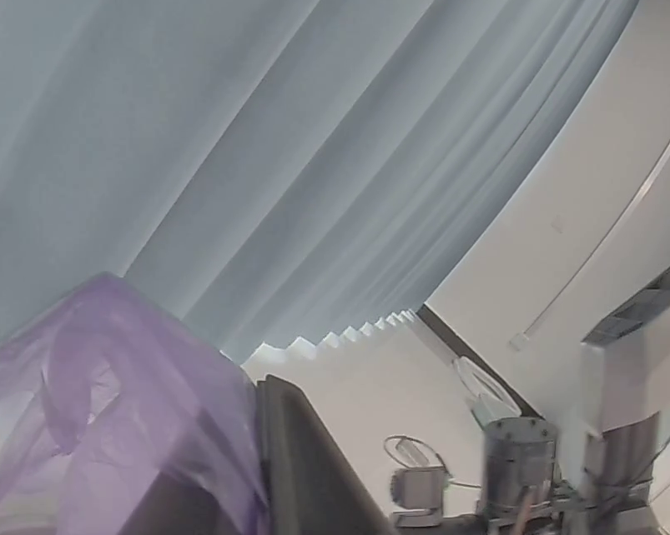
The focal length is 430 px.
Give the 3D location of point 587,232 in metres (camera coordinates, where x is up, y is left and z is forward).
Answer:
(0.148, -1.474, 2.408)

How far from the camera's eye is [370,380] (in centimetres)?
147.1

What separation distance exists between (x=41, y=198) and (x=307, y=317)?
2.834ft

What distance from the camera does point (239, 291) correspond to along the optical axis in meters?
0.72

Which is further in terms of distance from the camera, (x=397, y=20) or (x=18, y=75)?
(x=397, y=20)

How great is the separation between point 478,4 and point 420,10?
0.740ft

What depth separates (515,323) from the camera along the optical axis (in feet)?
8.23

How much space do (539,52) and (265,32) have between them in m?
0.99

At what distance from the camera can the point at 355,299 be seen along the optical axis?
4.331 ft

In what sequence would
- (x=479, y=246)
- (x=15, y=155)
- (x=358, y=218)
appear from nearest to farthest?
(x=15, y=155) → (x=358, y=218) → (x=479, y=246)

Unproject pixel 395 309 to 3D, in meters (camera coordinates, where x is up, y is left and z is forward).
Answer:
(-0.195, -0.277, 2.042)

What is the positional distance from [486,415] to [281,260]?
4.936 ft

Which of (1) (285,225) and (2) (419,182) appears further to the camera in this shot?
(2) (419,182)

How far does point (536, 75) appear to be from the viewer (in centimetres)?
113.9

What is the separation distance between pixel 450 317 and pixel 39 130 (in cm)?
247.6

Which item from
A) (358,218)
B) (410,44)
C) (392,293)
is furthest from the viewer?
(392,293)

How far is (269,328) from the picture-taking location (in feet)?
3.10

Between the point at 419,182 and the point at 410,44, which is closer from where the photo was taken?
the point at 410,44

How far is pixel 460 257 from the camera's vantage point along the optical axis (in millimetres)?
2487

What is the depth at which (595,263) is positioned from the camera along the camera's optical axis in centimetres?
240.8

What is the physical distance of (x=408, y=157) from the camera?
0.83 m

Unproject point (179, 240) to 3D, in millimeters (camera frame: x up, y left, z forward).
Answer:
(29, 187, 504)

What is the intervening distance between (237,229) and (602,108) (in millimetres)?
2637
